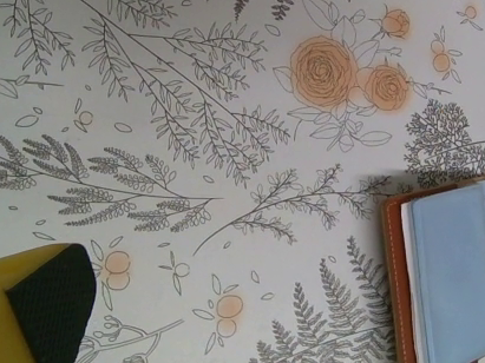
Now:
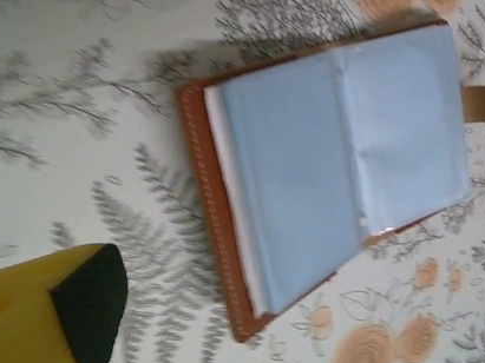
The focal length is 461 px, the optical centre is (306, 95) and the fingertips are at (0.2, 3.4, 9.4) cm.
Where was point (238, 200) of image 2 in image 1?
[415, 287]
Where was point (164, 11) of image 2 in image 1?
[373, 147]
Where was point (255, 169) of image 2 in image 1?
[428, 265]
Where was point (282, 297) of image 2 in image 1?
out of view
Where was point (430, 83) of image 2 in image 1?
out of view
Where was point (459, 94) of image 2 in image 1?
out of view
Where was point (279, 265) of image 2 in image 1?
[438, 343]
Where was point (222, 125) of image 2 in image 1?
[409, 230]
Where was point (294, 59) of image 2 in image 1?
[456, 187]
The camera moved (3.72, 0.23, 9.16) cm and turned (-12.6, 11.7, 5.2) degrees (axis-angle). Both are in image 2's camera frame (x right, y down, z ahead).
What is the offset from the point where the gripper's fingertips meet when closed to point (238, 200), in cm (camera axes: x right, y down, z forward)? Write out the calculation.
In image 1: (415, 287)
Lens distortion: small
Without the rotation = (415, 287) rotated by (12.6, -11.7, -5.2) degrees = (326, 167)
Disparity in x = 326 - 238 = 88 px
Pixels from centre = 326 - 306 = 20 px
Depth = (focal length * move right - pixels from centre * move ahead) / disparity = (461 * 3.72 - 20 * 9.16) / 88 = (1714.92 - 183.2) / 88 = 1531.72 / 88 = 17.4 cm
Right of the camera = (x - centre x) * depth / focal length = (238 - 306) * 17.4 / 461 = -2.6 cm
Down from the camera = (y - centre y) * depth / focal length = (200 - 95) * 17.4 / 461 = 4.0 cm
From the fingertips = (right, down, depth) - fingertips = (-2.6, 4.0, 17.4) - (0.2, 3.4, 9.4) = (-2.8, 0.6, 8.0) cm
Is that point where the fingertips would close? no
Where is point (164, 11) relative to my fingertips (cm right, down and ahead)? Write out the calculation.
In image 1: (373, 147)
Lens distortion: small
Without the rotation = (373, 147) rotated by (12.6, -11.7, -5.2) degrees = (278, 43)
Disparity in x = 278 - 164 = 114 px
Pixels from centre = 278 - 306 = -28 px
Depth = (focal length * move right - pixels from centre * move ahead) / disparity = (461 * 3.72 - (-28) * 9.16) / 114 = (1714.92 - (-256.48)) / 114 = 1971.4 / 114 = 17.3 cm
Right of the camera = (x - centre x) * depth / focal length = (164 - 306) * 17.3 / 461 = -5.3 cm
Down from the camera = (y - centre y) * depth / focal length = (11 - 95) * 17.3 / 461 = -3.2 cm
From the fingertips = (right, down, depth) - fingertips = (-5.3, -3.2, 17.3) - (0.2, 3.4, 9.4) = (-5.5, -6.6, 7.9) cm
Is that point where the fingertips would close? no
